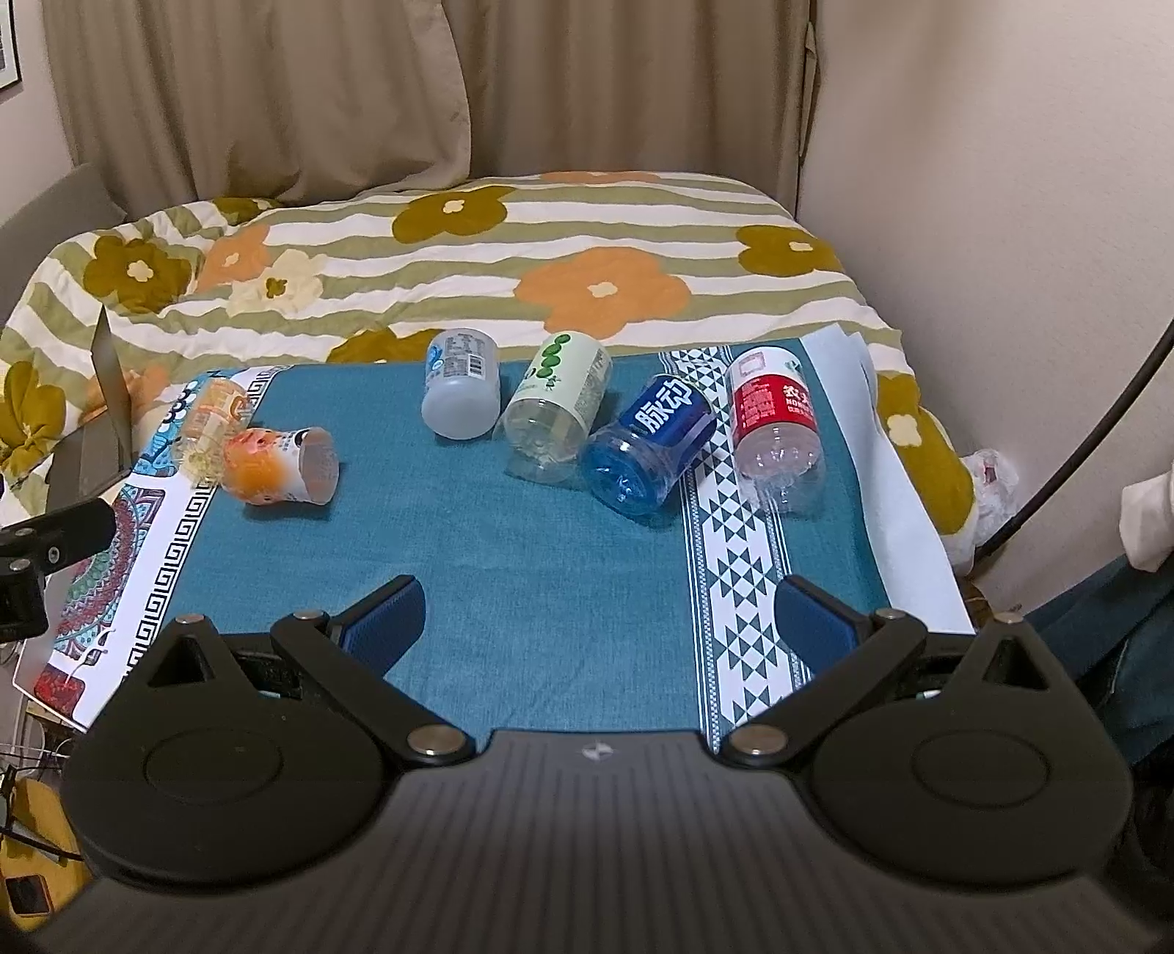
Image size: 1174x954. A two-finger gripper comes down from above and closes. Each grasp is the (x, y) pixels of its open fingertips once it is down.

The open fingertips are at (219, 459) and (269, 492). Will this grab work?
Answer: No

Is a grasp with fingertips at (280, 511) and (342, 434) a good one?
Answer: Yes

